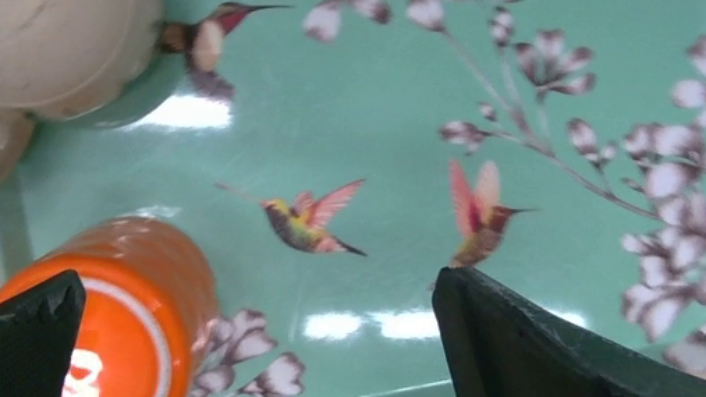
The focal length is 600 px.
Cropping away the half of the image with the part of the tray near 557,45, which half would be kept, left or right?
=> left
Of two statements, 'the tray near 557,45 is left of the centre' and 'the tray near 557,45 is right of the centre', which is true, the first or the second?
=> the second
